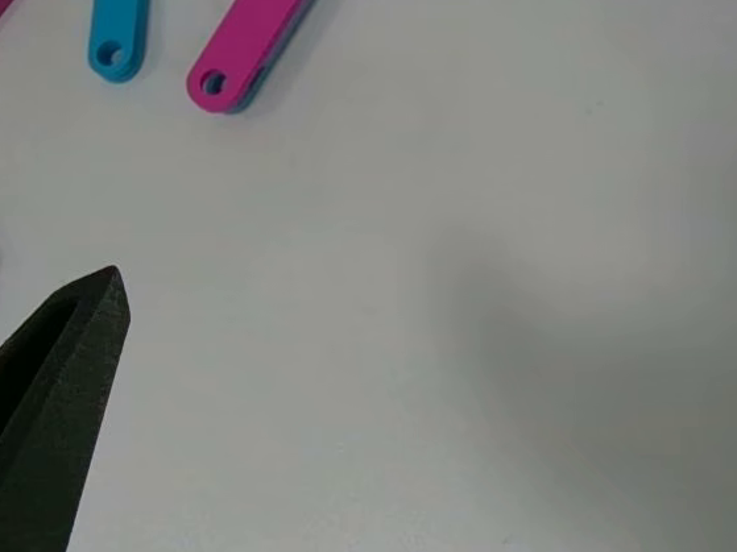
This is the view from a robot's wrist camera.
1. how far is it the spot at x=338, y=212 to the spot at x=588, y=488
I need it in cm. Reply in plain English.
It's about 11.6 centimetres.
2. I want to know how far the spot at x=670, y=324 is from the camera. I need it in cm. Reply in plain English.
I'd say 24.9 centimetres.
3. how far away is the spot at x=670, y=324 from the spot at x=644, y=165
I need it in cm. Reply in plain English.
5.0 centimetres
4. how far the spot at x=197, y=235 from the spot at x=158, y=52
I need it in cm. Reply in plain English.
The distance is about 7.1 centimetres.
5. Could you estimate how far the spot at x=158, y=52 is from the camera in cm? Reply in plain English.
Close to 31.3 centimetres.
